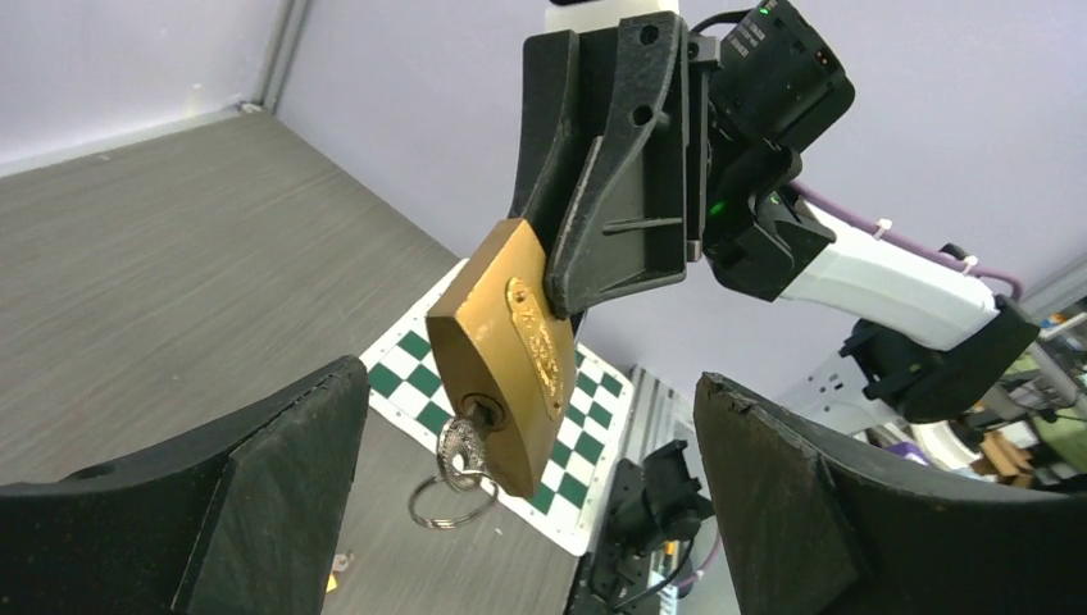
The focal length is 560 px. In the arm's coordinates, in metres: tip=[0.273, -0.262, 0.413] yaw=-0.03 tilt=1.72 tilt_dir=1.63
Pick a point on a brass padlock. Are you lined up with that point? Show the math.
Brass padlock: at (500, 338)
Spot straight below the gripper: (530, 378)
Offset right in the picture ≈ -0.013 m
Offset up in the picture ≈ 0.001 m
Picture right, in the arm's axes = (cos(yaw), sin(yaw)) = (cos(-0.03), sin(-0.03)) = (1.000, -0.030)
Picture up, in the arm's axes = (-sin(yaw), cos(yaw)) = (0.030, 1.000)
Move = offset right × picture right + offset up × picture up = -0.013 × (1.000, -0.030) + 0.001 × (0.030, 1.000) = (-0.013, 0.001) m
Goal = tip + move = (0.273, -0.262) + (-0.013, 0.001) = (0.260, -0.261) m
Length of the move = √((-0.013)² + 0.001²) = 0.013 m
Lined up (within 0.02 m)? 0.013 < 0.02, so yes
